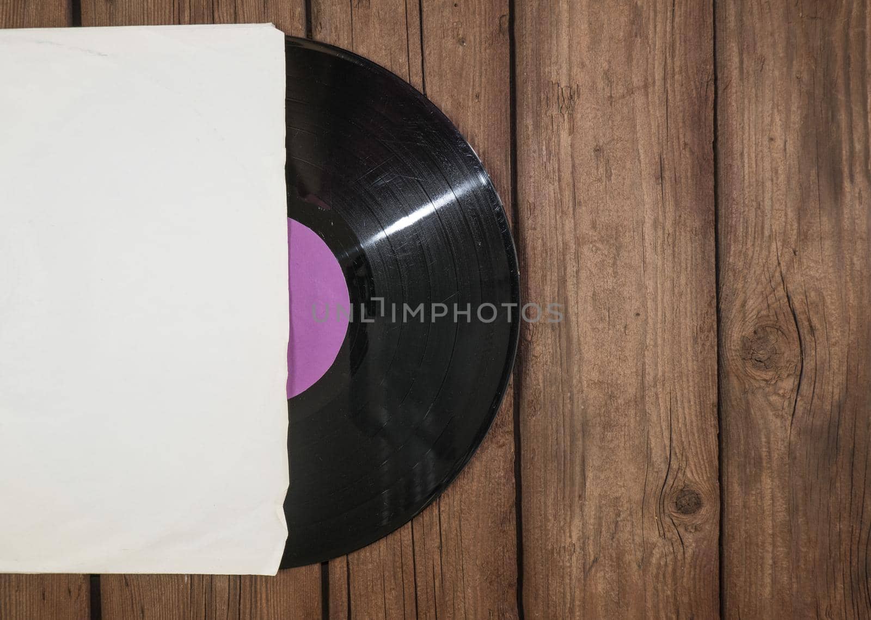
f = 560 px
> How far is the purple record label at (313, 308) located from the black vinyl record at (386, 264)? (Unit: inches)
about 1.9in
